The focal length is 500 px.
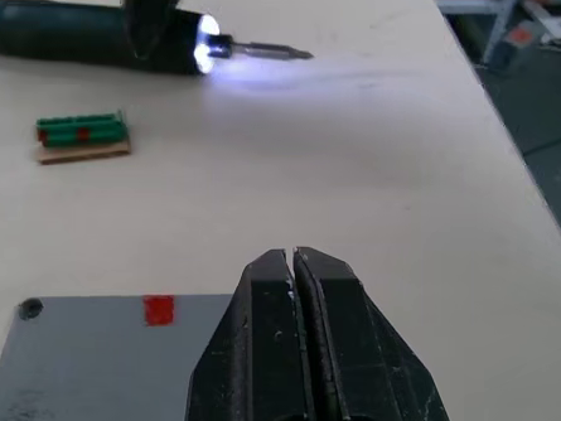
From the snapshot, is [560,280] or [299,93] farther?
[299,93]

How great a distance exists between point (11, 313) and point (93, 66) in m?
0.189

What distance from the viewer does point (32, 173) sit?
9.99 inches

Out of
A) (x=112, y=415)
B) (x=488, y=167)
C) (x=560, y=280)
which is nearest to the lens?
(x=112, y=415)

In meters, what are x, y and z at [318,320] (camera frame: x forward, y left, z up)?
(0.070, -0.005, -0.016)

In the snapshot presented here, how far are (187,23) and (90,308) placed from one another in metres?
0.216

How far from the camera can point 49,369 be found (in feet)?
0.415

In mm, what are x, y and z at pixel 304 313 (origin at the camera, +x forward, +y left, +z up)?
(75, -4, -16)

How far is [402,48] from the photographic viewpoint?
1.187 feet

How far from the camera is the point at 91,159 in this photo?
0.263 meters

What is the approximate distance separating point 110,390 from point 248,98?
0.219 metres

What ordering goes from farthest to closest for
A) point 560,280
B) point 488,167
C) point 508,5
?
point 508,5 → point 488,167 → point 560,280

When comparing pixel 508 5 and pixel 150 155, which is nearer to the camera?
pixel 150 155

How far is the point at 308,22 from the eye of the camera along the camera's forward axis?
0.380 meters

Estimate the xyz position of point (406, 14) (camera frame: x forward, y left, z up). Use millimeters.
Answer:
(399, -98, 154)

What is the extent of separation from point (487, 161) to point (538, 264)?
70mm

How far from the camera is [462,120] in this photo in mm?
308

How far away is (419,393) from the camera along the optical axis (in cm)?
6.2

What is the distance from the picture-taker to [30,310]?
0.138 m

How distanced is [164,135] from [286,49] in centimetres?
11.5

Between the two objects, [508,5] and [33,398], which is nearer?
[33,398]

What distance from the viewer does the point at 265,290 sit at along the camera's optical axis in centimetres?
7.4
